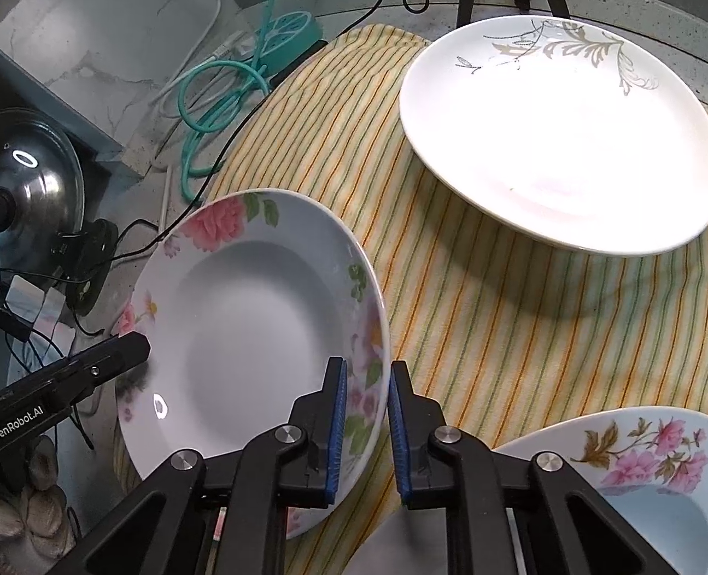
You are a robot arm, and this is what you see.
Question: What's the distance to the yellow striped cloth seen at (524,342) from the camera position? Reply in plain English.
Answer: 12.4 centimetres or so.

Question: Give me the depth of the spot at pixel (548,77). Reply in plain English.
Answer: It's 15.5 centimetres away.

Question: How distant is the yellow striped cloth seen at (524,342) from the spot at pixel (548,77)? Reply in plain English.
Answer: They're about 16.6 centimetres apart.

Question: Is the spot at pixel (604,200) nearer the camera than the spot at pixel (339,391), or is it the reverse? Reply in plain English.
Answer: That's the spot at pixel (339,391).

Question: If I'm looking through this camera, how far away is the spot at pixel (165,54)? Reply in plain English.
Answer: Roughly 32.0 centimetres.

